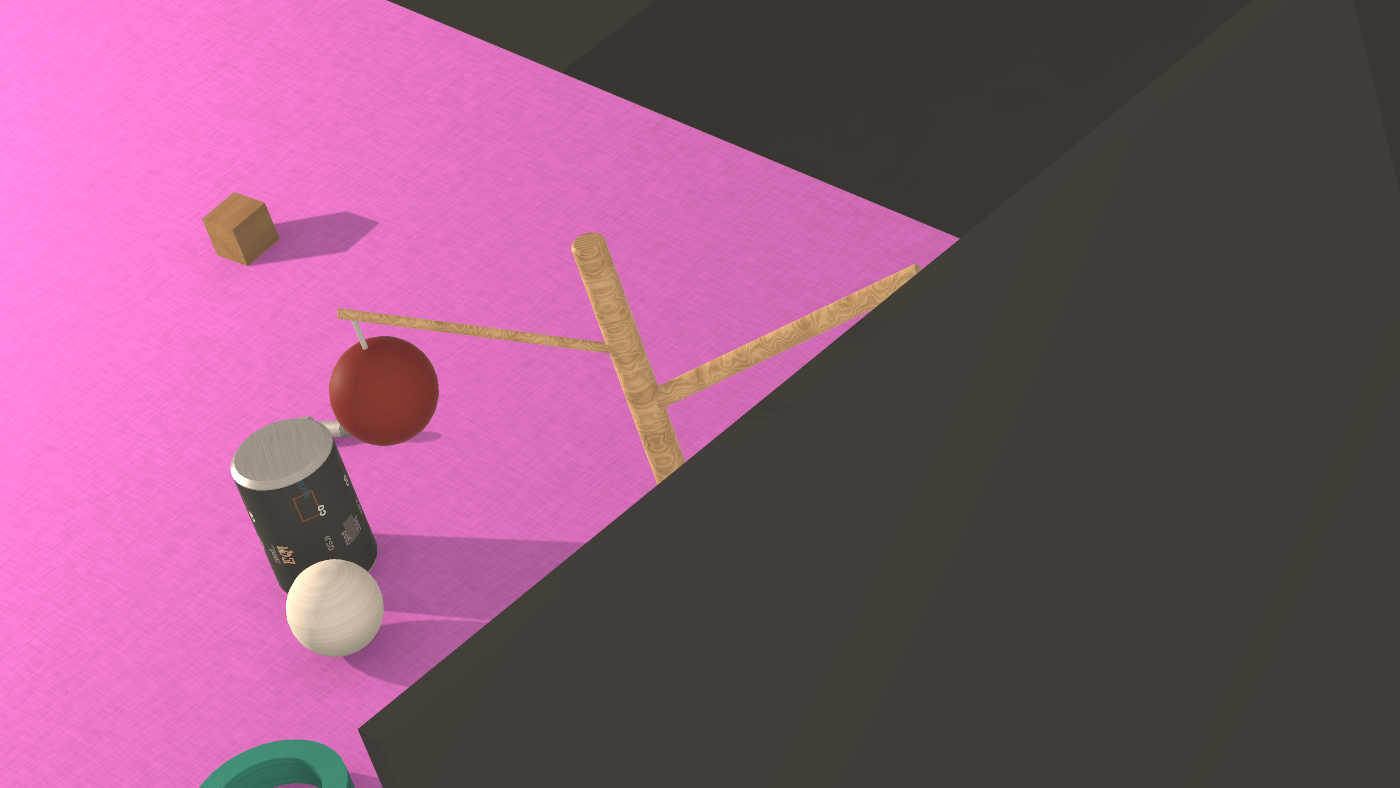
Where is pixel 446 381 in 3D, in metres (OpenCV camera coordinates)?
(-0.185, -0.009, 3.715)

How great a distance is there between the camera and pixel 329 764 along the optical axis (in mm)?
3375

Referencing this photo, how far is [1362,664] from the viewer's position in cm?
337.1

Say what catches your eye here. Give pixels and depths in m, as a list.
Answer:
- can (301, 499): 3.498 m

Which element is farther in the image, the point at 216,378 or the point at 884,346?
the point at 216,378

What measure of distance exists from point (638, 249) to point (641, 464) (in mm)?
257

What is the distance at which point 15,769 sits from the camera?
350.2 centimetres

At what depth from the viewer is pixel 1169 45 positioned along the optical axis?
16.779 ft

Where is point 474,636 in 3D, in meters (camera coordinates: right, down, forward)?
(-0.126, 0.135, 2.849)

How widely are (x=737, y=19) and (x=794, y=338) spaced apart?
2.33 metres

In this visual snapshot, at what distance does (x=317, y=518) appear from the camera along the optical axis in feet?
11.52

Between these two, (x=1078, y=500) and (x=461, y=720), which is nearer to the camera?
(x=461, y=720)

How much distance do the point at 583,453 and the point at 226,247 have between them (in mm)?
442

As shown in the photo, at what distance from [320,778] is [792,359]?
1.592ft

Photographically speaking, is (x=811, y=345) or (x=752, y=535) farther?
(x=811, y=345)

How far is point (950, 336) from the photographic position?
9.857ft

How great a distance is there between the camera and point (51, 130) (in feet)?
13.56

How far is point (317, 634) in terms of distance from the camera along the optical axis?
11.354 feet
